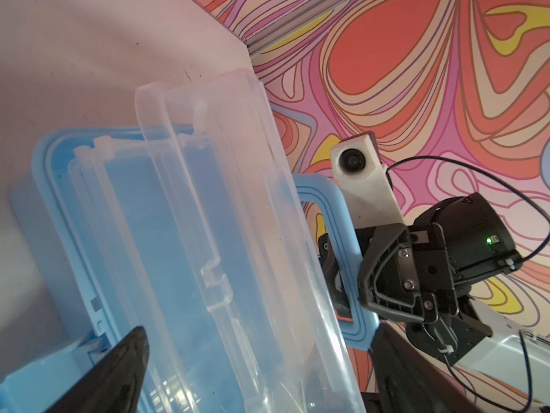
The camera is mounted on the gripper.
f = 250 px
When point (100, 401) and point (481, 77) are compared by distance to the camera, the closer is point (100, 401).
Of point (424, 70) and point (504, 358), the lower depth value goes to point (504, 358).
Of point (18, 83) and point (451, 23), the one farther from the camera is point (451, 23).
